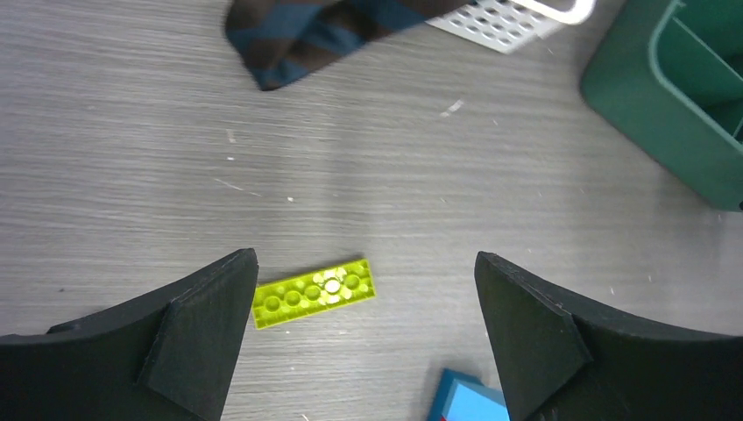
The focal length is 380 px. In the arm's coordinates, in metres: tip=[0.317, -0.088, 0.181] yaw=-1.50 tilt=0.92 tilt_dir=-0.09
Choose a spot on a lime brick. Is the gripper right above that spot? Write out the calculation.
Lime brick: pixel (313, 293)
Where the gripper would land: (325, 240)
Error right in the picture ≈ -0.010 m
Error up in the picture ≈ -0.041 m
Picture right, in the arm's axes = (cos(yaw), sin(yaw)) = (cos(-1.50), sin(-1.50)) = (0.071, -0.997)
Picture up, in the arm's axes = (-sin(yaw), cos(yaw)) = (0.997, 0.071)
Move = error right * picture right + error up * picture up = -0.010 * (0.071, -0.997) + (-0.041) * (0.997, 0.071) = (-0.042, 0.007) m
Target = tip + move = (0.317, -0.088) + (-0.042, 0.007) = (0.275, -0.081) m
Length of the move = sqrt((-0.042)^2 + 0.007^2) = 0.043 m
Lined up (within 0.02 m)? 0.043 >= 0.02, so no
